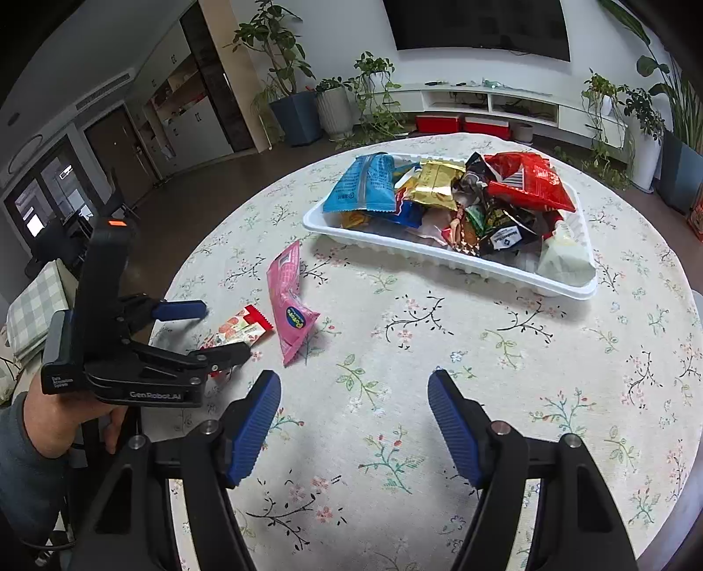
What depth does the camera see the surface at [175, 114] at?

Around 269 cm.

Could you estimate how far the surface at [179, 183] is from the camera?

I'd estimate 328 cm.

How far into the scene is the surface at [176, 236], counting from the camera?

Roughly 182 cm.

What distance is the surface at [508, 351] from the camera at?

It's about 16 cm away.

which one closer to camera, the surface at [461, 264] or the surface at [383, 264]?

It's the surface at [461, 264].

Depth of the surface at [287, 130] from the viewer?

Its depth is about 234 cm.

